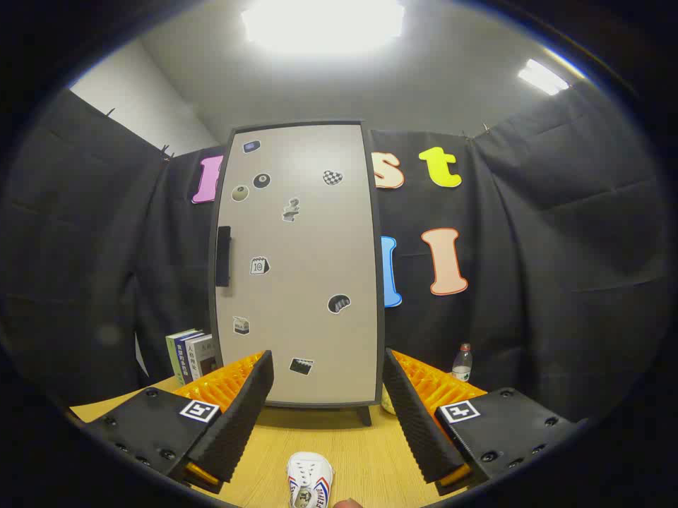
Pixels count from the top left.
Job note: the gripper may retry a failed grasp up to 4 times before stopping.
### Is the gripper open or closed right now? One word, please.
Open

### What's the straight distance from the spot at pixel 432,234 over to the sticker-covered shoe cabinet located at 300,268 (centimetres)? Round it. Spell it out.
Sixty-seven centimetres.

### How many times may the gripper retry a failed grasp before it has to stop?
It may retry up to 4 times.

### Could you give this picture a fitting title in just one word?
Stickers

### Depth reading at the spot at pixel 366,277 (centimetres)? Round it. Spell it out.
Forty-eight centimetres.

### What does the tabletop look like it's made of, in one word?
Wood

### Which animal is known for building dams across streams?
The beaver

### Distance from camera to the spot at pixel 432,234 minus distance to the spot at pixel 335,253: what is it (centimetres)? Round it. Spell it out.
Forty-four centimetres.

